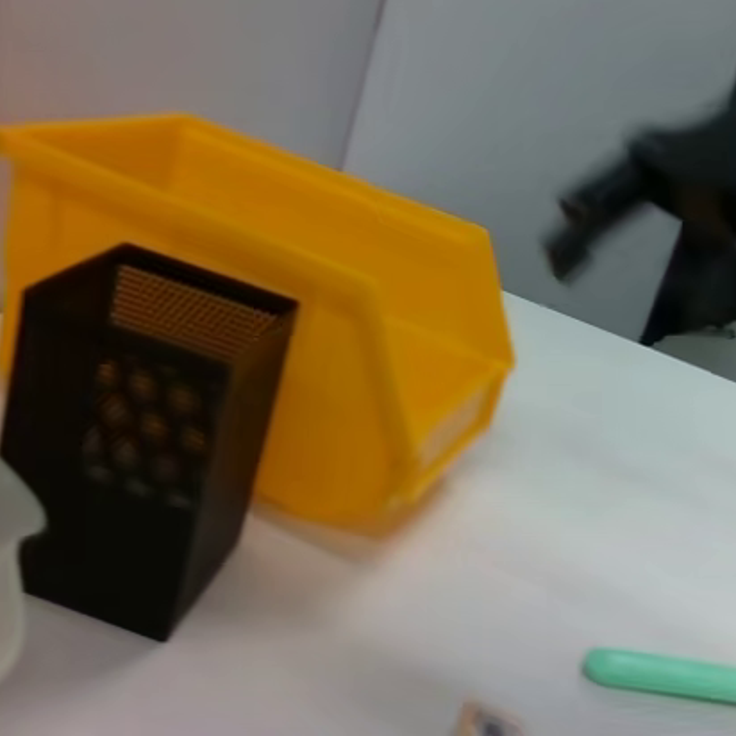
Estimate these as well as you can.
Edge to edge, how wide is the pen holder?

Around 91 mm, I'd say.

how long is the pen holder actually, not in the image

128 mm or so.

